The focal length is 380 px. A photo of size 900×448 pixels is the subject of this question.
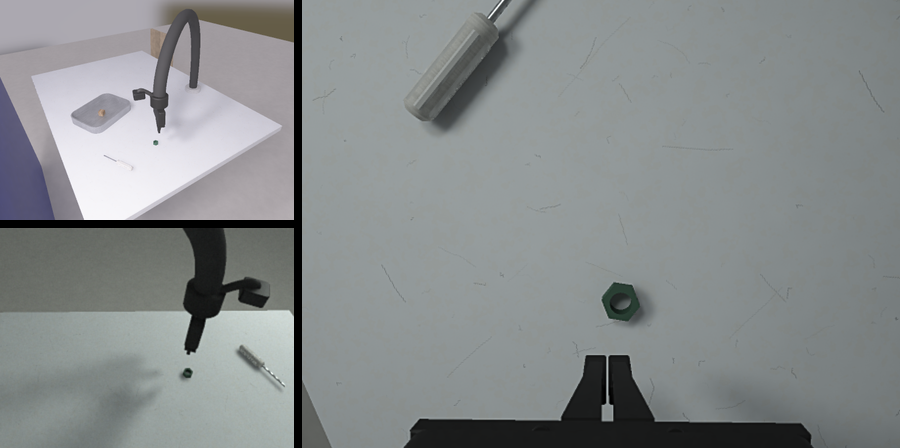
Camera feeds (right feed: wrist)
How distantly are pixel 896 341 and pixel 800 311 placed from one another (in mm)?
57

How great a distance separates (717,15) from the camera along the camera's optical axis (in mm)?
215

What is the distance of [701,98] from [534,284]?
5.76 inches

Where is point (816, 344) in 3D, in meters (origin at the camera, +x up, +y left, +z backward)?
(-0.071, -0.126, -0.223)

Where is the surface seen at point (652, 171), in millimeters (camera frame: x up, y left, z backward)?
(30, -30, -221)

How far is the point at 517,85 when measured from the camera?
221 millimetres

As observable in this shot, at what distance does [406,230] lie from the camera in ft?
0.749

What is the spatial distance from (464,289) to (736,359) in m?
0.168

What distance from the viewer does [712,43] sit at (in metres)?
0.216

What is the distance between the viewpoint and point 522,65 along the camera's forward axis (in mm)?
221

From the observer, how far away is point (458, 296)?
9.02 inches

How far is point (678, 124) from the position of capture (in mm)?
219

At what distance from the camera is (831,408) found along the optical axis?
224 mm

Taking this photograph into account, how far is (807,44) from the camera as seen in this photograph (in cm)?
21.4

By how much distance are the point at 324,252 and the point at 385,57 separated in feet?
0.409

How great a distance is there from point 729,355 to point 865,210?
0.374ft

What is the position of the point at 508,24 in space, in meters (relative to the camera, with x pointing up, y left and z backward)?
(0.116, 0.053, -0.220)

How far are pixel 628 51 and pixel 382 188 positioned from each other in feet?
0.550
